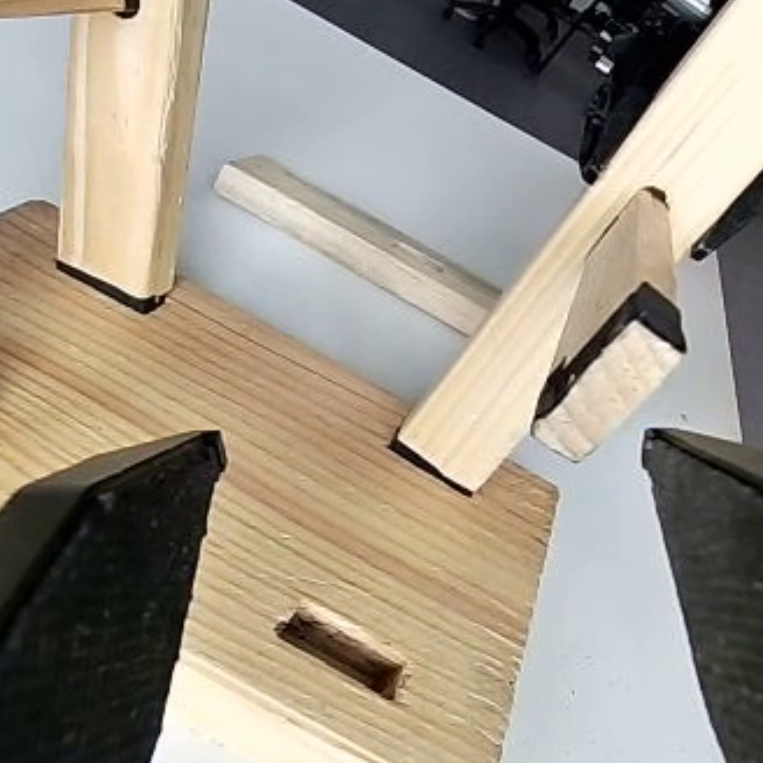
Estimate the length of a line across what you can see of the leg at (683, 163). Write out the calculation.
Physical size: about 3.2 cm
Edge pixels: (638, 125), (729, 202)
Size in pixels = sqrt((729 - 638)^2 + (202 - 125)^2) = 119 px
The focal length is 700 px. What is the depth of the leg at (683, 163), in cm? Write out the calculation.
Depth = focal length * physical size / size in pixels = 700 * 3.2 / 119 = 18.8 cm
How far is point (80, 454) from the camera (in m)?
0.19
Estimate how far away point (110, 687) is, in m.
0.07
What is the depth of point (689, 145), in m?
0.19
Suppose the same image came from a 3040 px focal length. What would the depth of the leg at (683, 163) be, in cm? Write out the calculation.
Depth = focal length * physical size / size in pixels = 3040 * 3.2 / 119 = 81.7 cm
